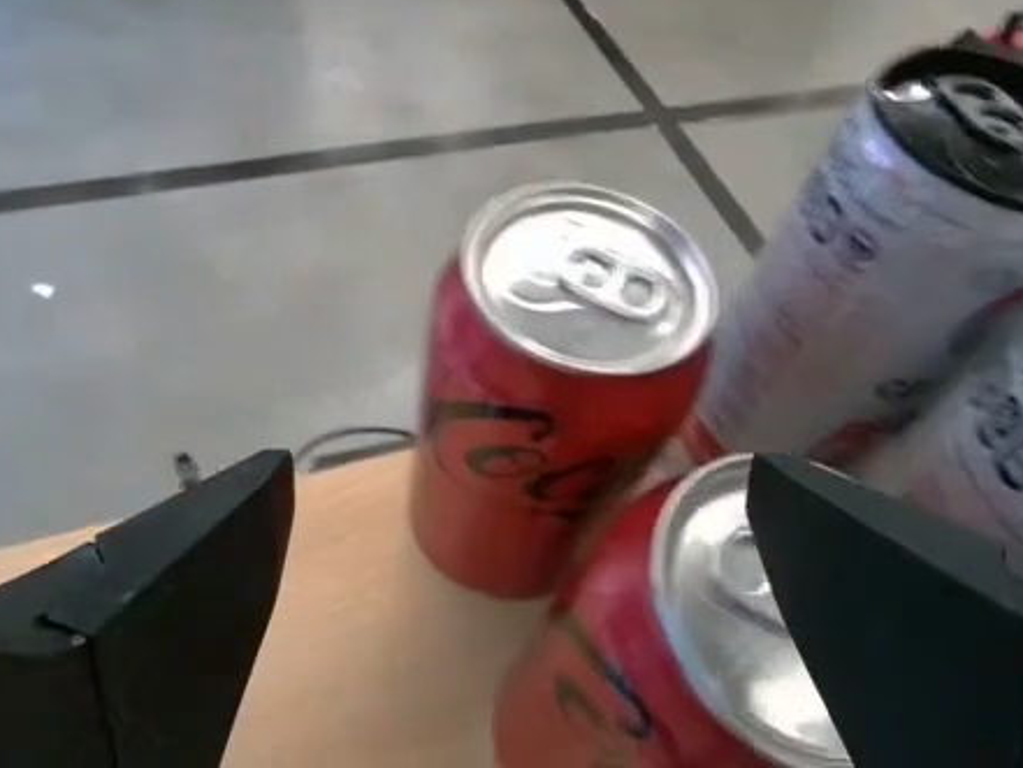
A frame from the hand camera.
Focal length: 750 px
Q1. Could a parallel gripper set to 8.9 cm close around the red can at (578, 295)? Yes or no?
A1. Yes

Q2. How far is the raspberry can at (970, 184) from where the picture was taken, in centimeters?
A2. 14.4 cm

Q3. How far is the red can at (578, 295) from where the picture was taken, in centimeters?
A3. 15.6 cm

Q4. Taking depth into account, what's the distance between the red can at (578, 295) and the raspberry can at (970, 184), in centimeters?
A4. 7.8 cm

